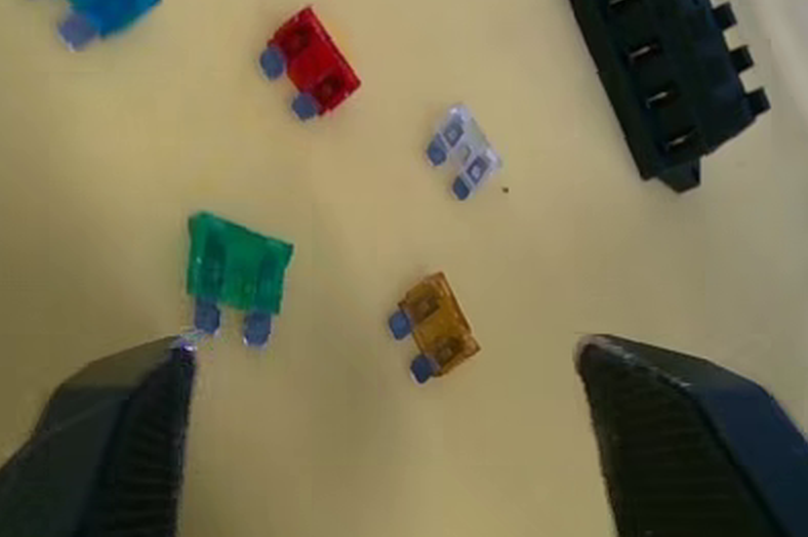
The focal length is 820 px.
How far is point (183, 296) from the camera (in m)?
0.129
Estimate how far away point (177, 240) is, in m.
0.132
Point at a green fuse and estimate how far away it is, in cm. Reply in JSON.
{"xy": [236, 261], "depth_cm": 12.8}
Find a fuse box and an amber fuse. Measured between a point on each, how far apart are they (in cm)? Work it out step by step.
Fuse box: at (651, 19), depth ≈ 24.4 cm
Amber fuse: at (439, 320), depth ≈ 16.0 cm
Difference in the image plane ≈ 11.8 cm
Depth difference = 24.4 − 16.0 = 8.4 cm
Total distance = √(difference in the image plane² + depth difference²) = √(11.8² + 8.4²) = 14.5 cm
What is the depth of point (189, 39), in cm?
14.4
